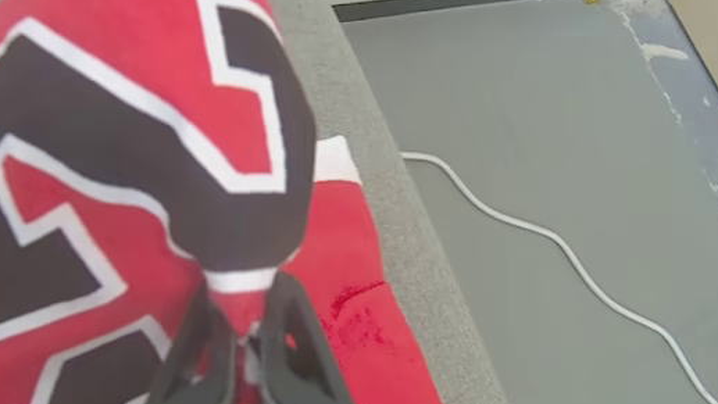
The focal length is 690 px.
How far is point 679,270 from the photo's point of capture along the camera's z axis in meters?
0.801

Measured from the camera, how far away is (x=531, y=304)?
2.303ft

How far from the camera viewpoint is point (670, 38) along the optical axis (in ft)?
3.318

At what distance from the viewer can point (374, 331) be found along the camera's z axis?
279 mm

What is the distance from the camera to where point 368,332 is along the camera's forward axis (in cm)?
27.7

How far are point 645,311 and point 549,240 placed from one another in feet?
0.417

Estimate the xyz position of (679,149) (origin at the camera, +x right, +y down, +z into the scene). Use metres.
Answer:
(0.391, -0.062, 0.903)

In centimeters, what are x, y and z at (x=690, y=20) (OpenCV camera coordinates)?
(44.2, -24.1, 100.7)

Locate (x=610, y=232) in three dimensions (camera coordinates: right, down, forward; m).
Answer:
(0.273, 0.035, 0.787)

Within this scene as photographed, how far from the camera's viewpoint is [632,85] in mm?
927

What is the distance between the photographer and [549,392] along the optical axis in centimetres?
66.6

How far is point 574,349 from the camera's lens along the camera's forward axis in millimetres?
701

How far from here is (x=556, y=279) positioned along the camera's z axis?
2.393ft
